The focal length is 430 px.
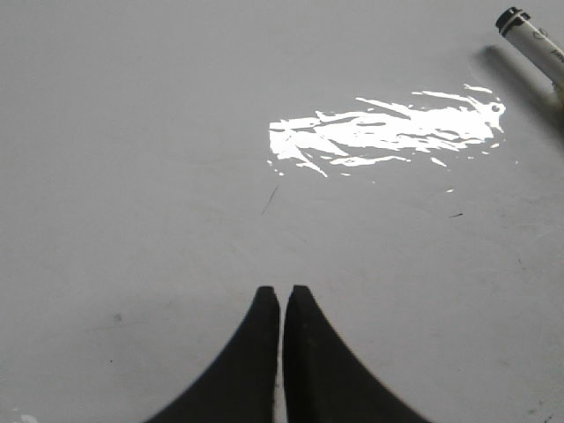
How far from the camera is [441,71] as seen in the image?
246 millimetres

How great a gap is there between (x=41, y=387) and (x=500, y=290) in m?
0.20

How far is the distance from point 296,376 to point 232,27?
21.4 cm

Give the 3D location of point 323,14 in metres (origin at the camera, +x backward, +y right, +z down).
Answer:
(-0.258, 0.024, -0.106)

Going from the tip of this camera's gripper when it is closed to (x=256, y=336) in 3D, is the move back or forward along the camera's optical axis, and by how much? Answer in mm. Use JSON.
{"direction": "back", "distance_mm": 30}

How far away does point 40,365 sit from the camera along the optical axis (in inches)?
6.96

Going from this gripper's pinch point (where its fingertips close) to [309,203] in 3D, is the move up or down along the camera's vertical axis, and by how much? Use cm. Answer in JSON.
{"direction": "up", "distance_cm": 2.8}

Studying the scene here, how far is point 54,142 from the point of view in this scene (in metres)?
0.21

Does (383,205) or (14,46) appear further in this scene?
(14,46)

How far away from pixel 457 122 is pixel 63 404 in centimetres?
22.5

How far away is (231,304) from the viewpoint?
7.45 inches

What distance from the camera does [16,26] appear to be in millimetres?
240

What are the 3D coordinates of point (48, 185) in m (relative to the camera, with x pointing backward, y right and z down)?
(-0.206, -0.110, -0.004)

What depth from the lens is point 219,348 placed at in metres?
0.18

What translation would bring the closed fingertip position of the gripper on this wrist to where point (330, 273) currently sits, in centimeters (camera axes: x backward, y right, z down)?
(-8.0, 2.2, 0.3)

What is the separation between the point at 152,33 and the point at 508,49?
0.666ft

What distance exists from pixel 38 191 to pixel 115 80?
0.07 metres

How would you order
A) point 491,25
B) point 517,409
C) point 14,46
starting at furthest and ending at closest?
point 491,25 → point 14,46 → point 517,409

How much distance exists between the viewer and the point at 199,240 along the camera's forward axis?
20.0 cm

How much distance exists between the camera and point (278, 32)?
0.25 metres

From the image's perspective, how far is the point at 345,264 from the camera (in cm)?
19.9

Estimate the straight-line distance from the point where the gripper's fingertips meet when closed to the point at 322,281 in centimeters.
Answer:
8.1

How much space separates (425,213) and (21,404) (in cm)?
19.1

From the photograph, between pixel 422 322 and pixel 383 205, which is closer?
pixel 422 322

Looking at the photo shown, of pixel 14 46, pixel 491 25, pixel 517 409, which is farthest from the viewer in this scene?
pixel 491 25

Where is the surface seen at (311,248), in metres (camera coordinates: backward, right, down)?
(-0.202, 0.013, 0.026)
